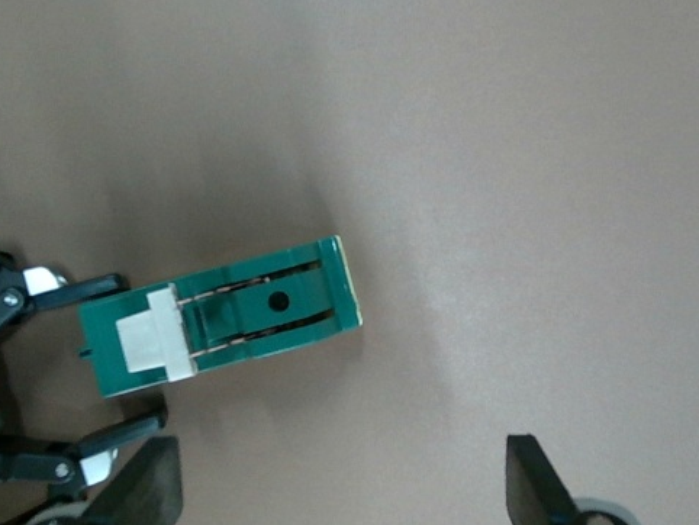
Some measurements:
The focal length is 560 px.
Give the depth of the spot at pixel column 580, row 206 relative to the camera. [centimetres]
27.6 cm.
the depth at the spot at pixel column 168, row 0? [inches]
The spot at pixel column 168, row 0 sits about 11.0 in away.
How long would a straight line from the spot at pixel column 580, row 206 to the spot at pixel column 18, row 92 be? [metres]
They're about 0.285 m apart.
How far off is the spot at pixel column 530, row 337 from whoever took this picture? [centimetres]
Roughly 27.8 cm from the viewpoint.
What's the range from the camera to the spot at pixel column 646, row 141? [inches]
Approximately 10.8 in.
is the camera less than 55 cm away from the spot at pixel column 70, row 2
yes
